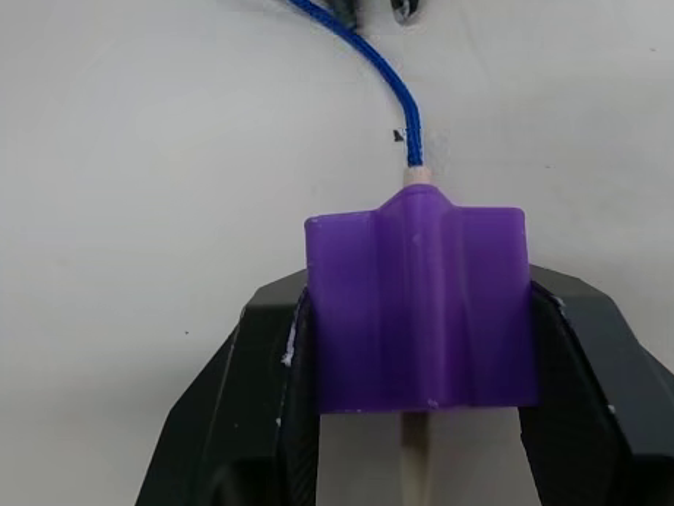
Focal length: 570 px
- Camera-to-surface at 496,236 range? Answer in a sentence.
- Looking through the camera, the surface at 496,236 is about 0.082 m away.
- What's the camera depth reading for the surface at 338,259? Answer in a sentence.
- Along the camera's viewing axis, the surface at 338,259 is 0.083 m out.
- the surface at 376,122 vs the surface at 626,347, which is further away
Answer in a sentence.
- Ranking the surface at 376,122 and the surface at 626,347 by depth, the farther comes out as the surface at 376,122.
- Tell me how far into the scene the surface at 442,120 sits, measured from the camera. Answer in a sentence.
- The distance from the camera to the surface at 442,120 is 0.106 m.
- I'm wondering how far the surface at 626,347 is from the surface at 247,65. Answer in a sentence.
- The surface at 626,347 lies at a distance from the surface at 247,65 of about 0.084 m.
- Would you say the surface at 247,65 lies more than 0.05 m from where the camera is? Answer yes or no.
- Yes
- distance camera the surface at 589,231
Answer in a sentence.
- The surface at 589,231 has a depth from the camera of 0.099 m.
